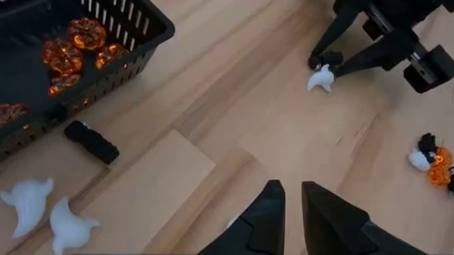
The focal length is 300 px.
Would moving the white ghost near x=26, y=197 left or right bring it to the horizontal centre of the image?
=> right
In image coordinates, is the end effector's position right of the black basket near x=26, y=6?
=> yep
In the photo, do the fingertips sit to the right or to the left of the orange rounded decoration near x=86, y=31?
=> right
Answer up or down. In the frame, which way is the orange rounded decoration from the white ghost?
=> up
